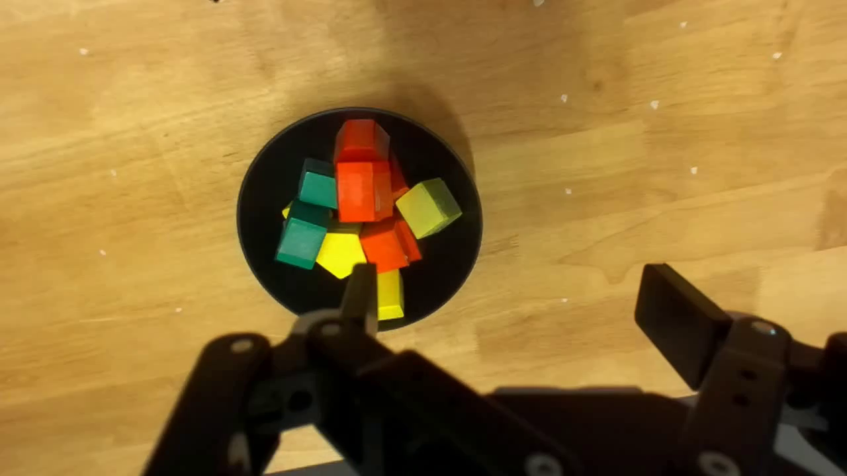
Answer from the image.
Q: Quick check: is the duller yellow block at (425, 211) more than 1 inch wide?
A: Yep
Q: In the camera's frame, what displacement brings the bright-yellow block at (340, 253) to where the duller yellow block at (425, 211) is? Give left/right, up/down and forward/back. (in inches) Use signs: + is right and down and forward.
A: (2.5, -1.2, -0.4)
